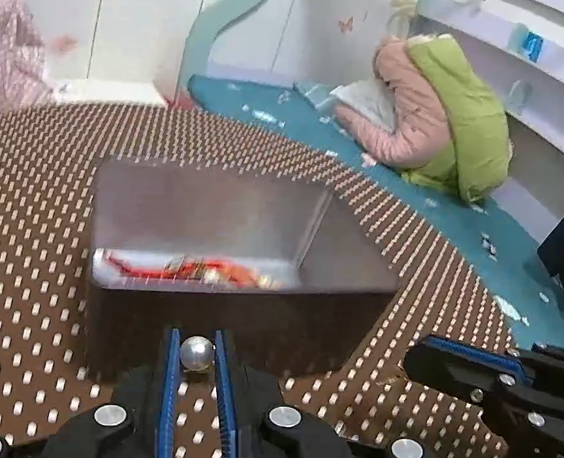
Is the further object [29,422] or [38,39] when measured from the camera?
[38,39]

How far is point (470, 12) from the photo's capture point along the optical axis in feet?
5.299

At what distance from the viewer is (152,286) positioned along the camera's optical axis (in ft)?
0.451

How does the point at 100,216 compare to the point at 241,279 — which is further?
the point at 241,279

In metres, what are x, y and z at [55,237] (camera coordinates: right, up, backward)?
(-0.145, -0.005, -0.228)

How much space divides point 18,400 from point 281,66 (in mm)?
1814

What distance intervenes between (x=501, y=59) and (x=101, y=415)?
6.234ft

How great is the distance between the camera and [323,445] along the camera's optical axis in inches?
2.81

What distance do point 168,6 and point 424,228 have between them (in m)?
1.410

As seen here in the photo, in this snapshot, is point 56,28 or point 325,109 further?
point 325,109

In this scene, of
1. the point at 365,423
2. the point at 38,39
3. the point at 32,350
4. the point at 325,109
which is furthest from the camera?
the point at 325,109

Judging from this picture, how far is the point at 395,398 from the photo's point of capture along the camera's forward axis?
0.220 m

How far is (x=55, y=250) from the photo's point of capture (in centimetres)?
21.8

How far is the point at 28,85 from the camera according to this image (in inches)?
40.78

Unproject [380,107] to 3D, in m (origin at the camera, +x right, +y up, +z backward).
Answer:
(0.398, 0.462, -1.482)

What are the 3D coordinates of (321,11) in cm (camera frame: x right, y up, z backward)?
(22.6, 99.3, -165.9)

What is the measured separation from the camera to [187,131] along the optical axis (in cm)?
42.4

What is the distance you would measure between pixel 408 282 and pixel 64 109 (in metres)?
0.390

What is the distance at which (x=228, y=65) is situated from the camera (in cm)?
163.3

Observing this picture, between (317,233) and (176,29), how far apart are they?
149.1 cm

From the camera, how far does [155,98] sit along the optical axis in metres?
1.374

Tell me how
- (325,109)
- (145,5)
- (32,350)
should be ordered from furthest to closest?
(325,109) > (145,5) > (32,350)

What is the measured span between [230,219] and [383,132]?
1309mm
